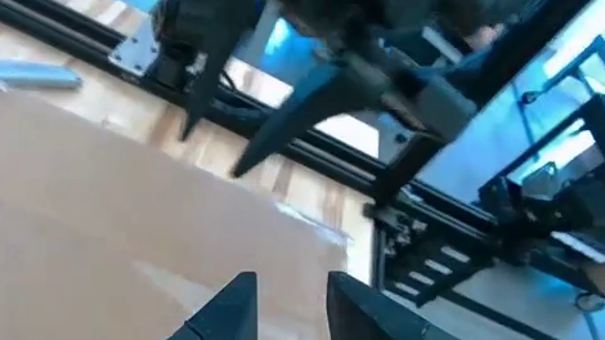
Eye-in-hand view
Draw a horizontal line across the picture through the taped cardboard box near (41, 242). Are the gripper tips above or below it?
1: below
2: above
1
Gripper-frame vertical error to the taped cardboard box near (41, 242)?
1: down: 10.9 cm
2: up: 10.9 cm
1
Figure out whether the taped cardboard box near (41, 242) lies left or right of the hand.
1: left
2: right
1
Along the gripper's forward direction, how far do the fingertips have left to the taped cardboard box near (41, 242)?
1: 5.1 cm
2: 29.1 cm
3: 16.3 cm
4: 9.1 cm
2
